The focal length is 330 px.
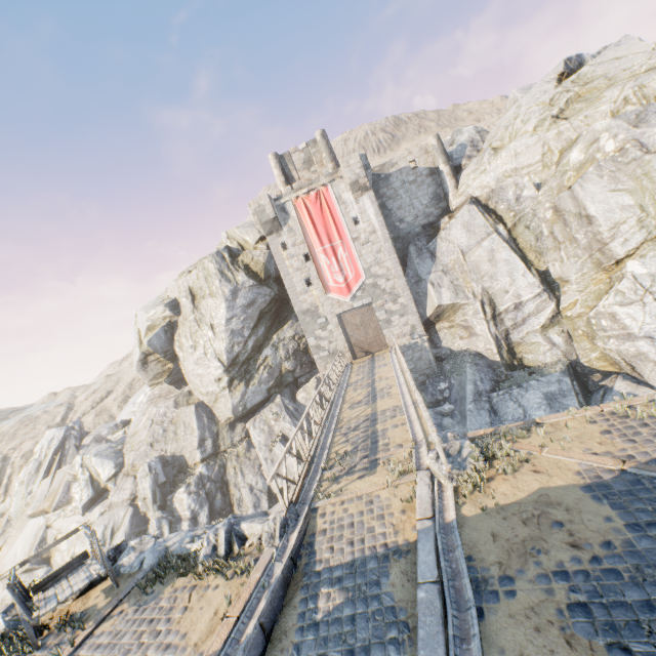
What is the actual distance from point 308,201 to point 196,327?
14634mm

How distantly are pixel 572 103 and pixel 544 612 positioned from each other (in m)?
28.5

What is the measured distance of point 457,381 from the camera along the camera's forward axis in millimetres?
23234

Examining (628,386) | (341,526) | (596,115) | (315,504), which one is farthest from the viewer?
(596,115)

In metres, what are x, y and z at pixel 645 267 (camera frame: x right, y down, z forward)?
(15.29, -2.94, 15.80)

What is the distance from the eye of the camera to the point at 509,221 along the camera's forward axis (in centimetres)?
2320

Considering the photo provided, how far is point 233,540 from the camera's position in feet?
27.8

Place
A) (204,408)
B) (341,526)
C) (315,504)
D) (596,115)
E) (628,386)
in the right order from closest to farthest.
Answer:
(341,526)
(315,504)
(628,386)
(596,115)
(204,408)

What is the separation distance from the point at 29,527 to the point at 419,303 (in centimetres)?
3812

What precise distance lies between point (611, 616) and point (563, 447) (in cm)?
367

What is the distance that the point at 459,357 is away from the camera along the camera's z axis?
24031mm

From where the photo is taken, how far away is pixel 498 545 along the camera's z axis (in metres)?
5.62

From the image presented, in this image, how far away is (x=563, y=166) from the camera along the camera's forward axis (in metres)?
20.3

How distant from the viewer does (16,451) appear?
42688 millimetres

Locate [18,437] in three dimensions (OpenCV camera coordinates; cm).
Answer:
(-4437, 1567, 4709)

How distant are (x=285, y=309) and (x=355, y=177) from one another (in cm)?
1206

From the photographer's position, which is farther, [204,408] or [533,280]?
[204,408]

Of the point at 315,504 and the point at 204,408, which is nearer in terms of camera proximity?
the point at 315,504

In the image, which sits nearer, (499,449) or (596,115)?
(499,449)

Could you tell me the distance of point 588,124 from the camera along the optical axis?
781 inches

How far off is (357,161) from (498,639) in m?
25.9

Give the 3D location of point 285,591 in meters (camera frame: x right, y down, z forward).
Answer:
(-0.88, 5.43, 6.75)

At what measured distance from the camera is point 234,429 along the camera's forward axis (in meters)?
28.4
